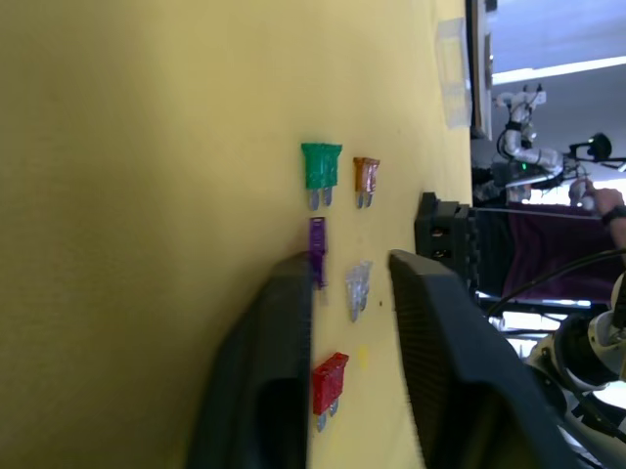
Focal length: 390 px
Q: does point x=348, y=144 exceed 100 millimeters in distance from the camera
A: Yes
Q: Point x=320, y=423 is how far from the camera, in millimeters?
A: 117 millimeters
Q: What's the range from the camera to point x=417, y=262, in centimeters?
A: 9.5 centimeters
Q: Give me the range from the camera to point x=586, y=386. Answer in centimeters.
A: 35.9 centimeters
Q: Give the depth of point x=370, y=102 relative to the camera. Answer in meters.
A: 0.167 meters
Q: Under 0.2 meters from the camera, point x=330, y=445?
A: Yes
